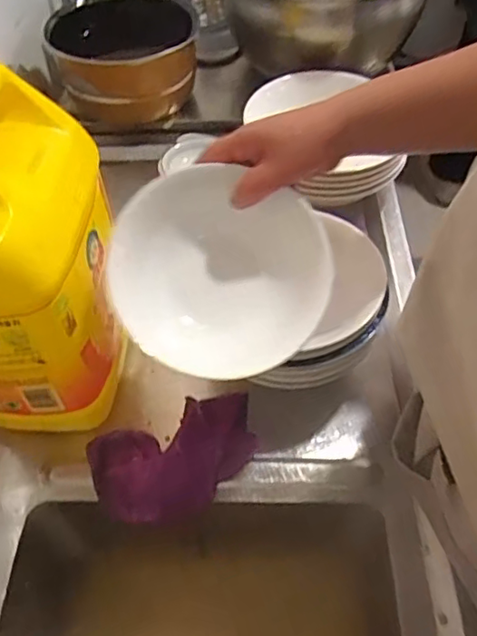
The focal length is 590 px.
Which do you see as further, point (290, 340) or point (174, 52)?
point (174, 52)

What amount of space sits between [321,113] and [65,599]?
0.510 meters

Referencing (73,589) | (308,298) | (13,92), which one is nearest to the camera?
(13,92)

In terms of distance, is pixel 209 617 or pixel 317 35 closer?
pixel 209 617

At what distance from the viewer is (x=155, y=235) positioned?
0.479 metres

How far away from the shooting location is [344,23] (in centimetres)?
73.0

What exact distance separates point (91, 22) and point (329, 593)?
0.789 m

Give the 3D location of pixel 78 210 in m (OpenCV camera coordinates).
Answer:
(-0.123, -0.083, 0.451)

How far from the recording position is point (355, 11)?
2.357 ft

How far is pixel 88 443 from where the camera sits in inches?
21.48

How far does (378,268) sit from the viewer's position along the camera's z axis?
64.4 centimetres

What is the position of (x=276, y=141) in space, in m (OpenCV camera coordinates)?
(0.029, -0.137, 0.454)

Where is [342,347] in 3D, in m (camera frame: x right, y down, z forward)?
(0.089, 0.025, 0.511)

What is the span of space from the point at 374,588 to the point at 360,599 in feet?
0.056

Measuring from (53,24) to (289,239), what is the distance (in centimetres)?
51.6

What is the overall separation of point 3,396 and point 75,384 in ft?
0.203

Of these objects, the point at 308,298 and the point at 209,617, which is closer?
the point at 308,298

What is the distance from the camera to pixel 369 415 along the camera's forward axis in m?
0.555

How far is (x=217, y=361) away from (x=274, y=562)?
29.2cm

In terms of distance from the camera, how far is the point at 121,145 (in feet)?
2.731

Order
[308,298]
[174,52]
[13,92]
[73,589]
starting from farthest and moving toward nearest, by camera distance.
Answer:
1. [174,52]
2. [73,589]
3. [308,298]
4. [13,92]

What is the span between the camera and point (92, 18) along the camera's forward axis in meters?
0.820

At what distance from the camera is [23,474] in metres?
0.558
